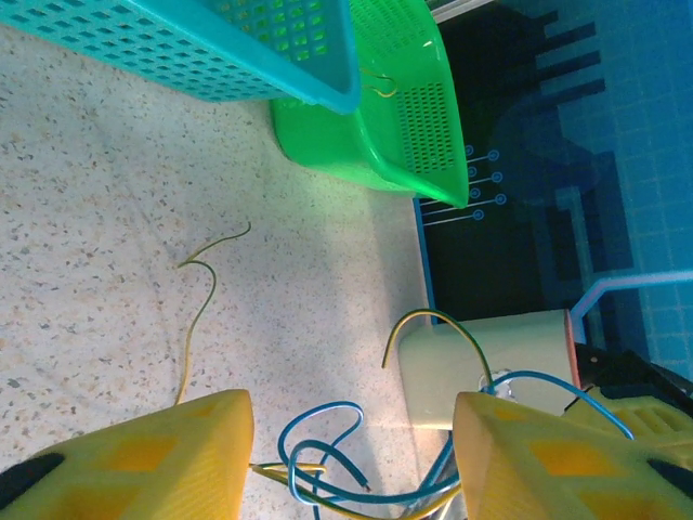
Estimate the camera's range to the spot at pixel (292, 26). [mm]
about 292 mm
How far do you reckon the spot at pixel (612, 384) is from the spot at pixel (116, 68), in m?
about 0.309 m
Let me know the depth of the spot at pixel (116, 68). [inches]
about 9.6 in
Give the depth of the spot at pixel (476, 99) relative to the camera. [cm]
about 70.4 cm
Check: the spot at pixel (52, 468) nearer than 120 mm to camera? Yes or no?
yes
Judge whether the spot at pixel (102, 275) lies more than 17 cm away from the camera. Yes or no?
yes
